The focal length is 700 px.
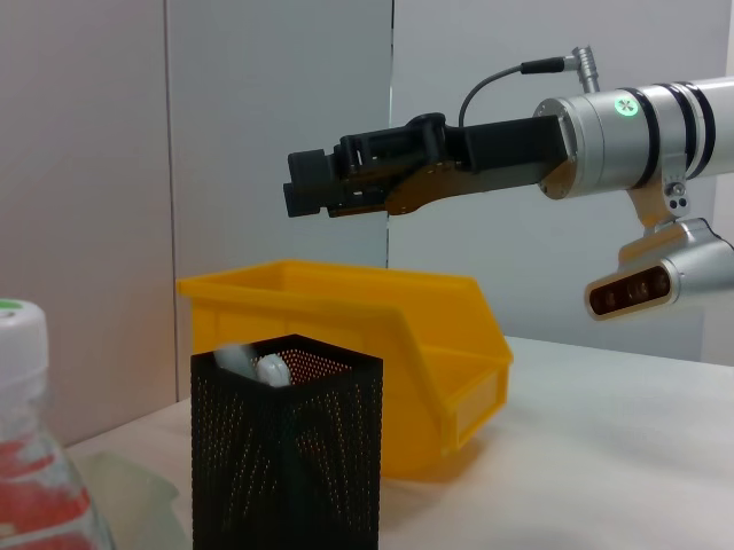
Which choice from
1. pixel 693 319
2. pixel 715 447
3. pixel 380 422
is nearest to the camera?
pixel 380 422

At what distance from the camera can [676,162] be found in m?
0.370

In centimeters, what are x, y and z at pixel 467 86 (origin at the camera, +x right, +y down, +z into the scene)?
(13.8, -24.5, 89.5)

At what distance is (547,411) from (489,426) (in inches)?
2.71

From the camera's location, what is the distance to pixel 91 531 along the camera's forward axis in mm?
157

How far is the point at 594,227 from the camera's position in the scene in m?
0.883

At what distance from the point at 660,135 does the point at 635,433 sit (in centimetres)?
28.5

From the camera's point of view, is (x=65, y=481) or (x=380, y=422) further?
(x=380, y=422)

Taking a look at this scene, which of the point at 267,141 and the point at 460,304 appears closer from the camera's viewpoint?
the point at 460,304

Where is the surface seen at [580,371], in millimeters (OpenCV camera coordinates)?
(227, 96, 720)

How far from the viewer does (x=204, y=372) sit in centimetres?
34.5

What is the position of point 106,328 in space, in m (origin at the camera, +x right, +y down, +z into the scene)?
(-0.194, 0.038, 0.538)

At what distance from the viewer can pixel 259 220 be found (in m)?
0.694

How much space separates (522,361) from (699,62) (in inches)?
16.34

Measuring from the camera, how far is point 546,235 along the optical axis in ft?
2.949

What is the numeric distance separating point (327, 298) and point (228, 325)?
0.089 meters

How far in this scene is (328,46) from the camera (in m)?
0.777

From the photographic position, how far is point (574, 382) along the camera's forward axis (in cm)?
68.5

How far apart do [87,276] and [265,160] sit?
23.6 centimetres

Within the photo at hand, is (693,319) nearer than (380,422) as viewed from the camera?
No

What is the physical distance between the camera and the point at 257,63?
671 millimetres

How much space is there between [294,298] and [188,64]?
249 mm

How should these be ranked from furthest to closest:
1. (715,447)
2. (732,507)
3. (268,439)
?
(715,447) > (732,507) > (268,439)
